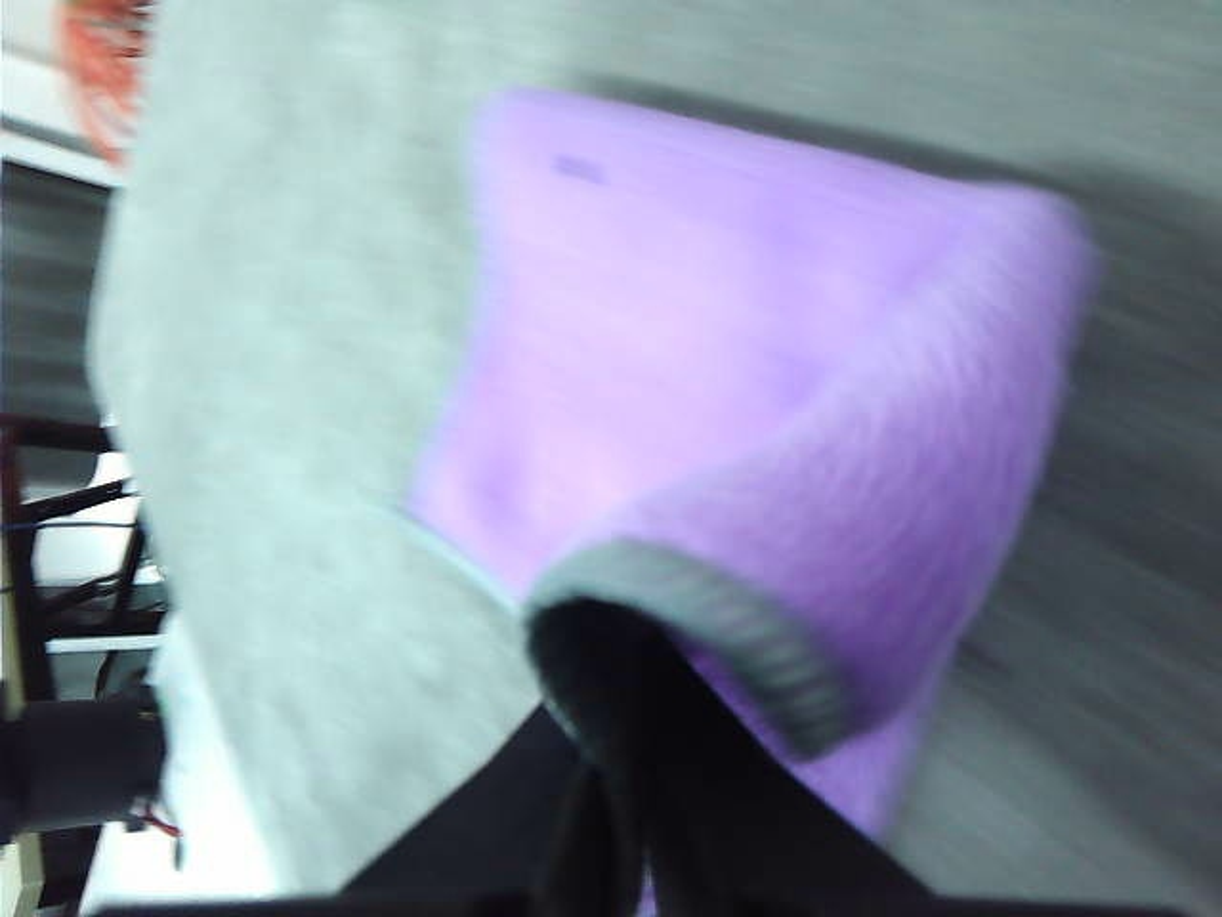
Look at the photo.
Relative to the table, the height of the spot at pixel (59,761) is 4.6 cm.
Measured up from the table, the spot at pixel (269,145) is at 0.0 cm.
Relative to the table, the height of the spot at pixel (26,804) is 5.9 cm.
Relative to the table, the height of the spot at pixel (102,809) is 2.8 cm.
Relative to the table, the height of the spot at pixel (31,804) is 5.7 cm.
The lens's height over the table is 13.3 cm.
